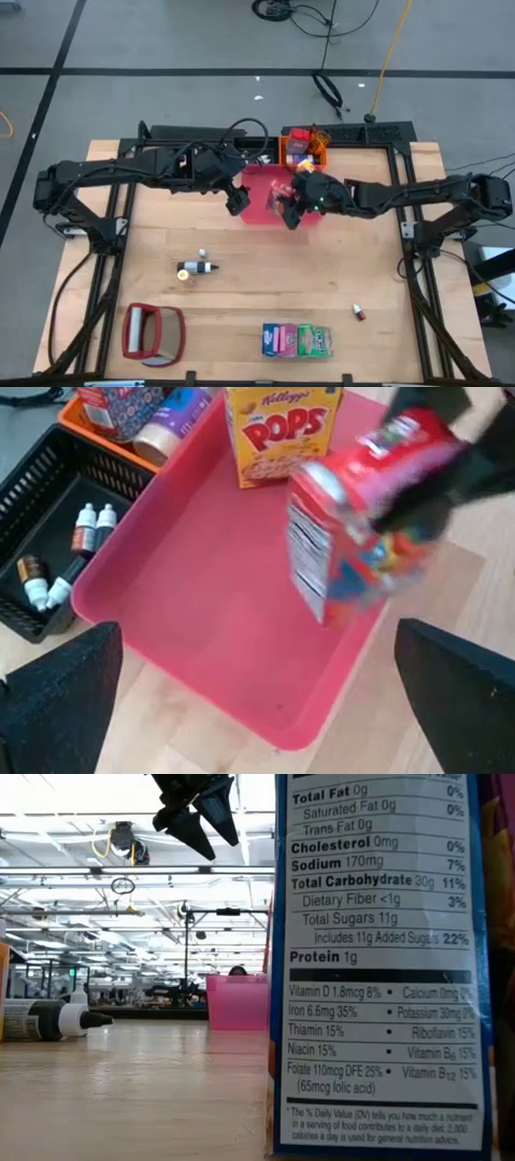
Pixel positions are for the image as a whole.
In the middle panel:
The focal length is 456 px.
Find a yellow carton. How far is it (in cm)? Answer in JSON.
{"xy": [282, 407], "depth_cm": 30.9}
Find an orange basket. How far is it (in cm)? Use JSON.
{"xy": [119, 451], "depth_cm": 36.2}
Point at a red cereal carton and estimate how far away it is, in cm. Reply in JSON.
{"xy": [365, 511], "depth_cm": 18.5}
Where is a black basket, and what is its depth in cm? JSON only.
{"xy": [20, 552], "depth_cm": 39.5}
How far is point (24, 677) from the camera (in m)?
0.075
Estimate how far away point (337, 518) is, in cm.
18.5
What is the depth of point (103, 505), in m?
0.405
